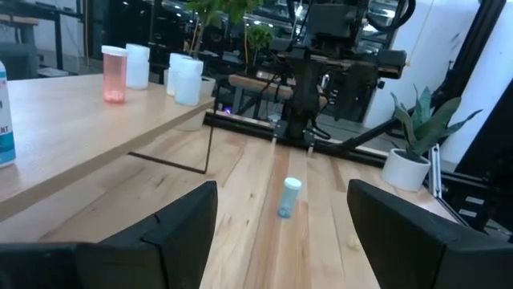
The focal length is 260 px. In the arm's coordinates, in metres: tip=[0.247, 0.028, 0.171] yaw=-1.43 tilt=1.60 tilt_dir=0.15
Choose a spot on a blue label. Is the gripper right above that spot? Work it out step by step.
Blue label: pixel (8, 152)
Going straight down, the gripper lands: below the picture
Gap right in the picture ≈ -0.151 m
Gap up in the picture ≈ 0.041 m
Picture right, in the arm's axes = (cos(yaw), sin(yaw)) = (cos(-1.43), sin(-1.43)) = (0.140, -0.990)
Picture up, in the arm's axes = (-sin(yaw), cos(yaw)) = (0.990, 0.140)
Move = gap right × picture right + gap up × picture up = -0.151 × (0.140, -0.990) + 0.041 × (0.990, 0.140) = (0.019, 0.155) m
New position = tip + move = (0.247, 0.028) + (0.019, 0.155) = (0.266, 0.183) m
Length of the move = √(0.019² + 0.155²) = 0.156 m
Lined up (within 0.02 m)? 0.156 ≥ 0.02, so no
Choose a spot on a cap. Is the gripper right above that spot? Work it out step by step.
Cap: pixel (292, 183)
Going straight down, the gripper lands: below the picture
Gap right in the picture ≈ 0.068 m
Gap up in the picture ≈ 0.269 m
Picture right, in the arm's axes = (cos(yaw), sin(yaw)) = (cos(-1.43), sin(-1.43)) = (0.140, -0.990)
Picture up, in the arm's axes = (-sin(yaw), cos(yaw)) = (0.990, 0.140)
Move = gap right × picture right + gap up × picture up = 0.068 × (0.140, -0.990) + 0.269 × (0.990, 0.140) = (0.276, -0.030) m
New position = tip + move = (0.247, 0.028) + (0.276, -0.030) = (0.523, -0.002) m
Length of the move = √(0.276² + (-0.030)²) = 0.278 m
Lined up (within 0.02 m)? 0.278 ≥ 0.02, so no
